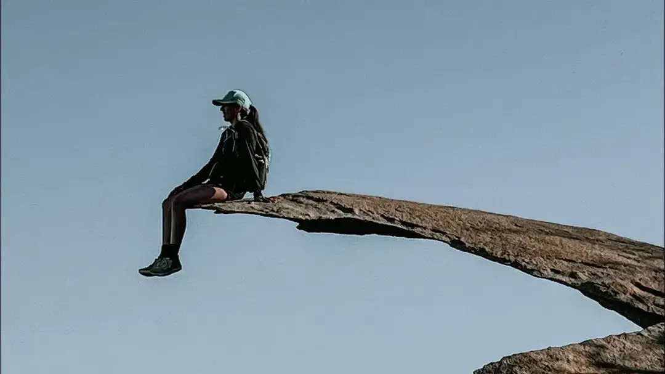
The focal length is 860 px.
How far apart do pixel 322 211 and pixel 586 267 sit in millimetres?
2615

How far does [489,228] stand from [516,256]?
546 millimetres

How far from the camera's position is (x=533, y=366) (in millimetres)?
7680

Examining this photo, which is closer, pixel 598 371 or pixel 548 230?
pixel 598 371

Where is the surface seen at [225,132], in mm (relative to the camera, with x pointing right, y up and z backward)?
(-1059, 534, -8523)

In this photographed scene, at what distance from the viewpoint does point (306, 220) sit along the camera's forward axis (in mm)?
8430

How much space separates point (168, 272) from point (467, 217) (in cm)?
311

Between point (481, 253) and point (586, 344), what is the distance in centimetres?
134

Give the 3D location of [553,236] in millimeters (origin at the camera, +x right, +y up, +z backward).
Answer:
(2284, -508, -8922)

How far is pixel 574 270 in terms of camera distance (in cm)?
830

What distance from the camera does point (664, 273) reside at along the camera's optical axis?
27.1ft

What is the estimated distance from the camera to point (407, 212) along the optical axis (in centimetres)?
881

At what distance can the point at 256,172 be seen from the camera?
27.9 ft

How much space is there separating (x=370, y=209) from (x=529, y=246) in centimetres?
162

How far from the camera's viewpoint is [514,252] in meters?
8.48

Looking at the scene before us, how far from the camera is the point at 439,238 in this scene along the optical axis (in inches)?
339

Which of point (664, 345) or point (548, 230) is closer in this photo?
point (664, 345)

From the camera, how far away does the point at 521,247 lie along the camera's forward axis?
337 inches

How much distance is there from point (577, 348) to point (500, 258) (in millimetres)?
1150

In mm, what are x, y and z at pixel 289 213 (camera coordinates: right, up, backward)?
(-418, -255, -8336)
